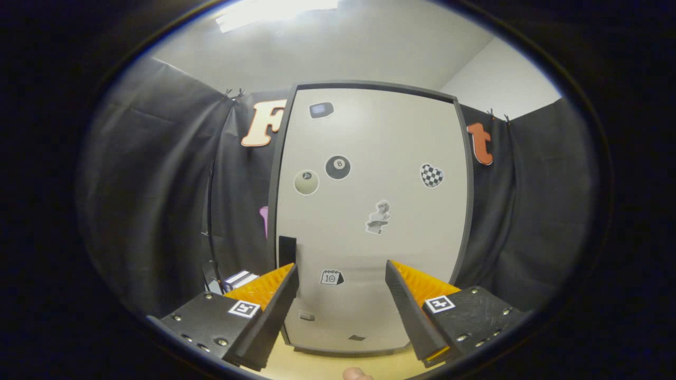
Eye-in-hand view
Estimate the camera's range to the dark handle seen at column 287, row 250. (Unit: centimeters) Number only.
26.9
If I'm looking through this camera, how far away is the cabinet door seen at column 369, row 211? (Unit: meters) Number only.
0.276
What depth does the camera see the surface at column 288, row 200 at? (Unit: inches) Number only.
11.4
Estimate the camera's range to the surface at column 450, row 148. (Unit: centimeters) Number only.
26.8
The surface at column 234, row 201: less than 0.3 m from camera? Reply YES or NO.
NO
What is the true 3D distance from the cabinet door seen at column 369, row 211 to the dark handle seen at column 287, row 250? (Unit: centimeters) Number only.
15.8
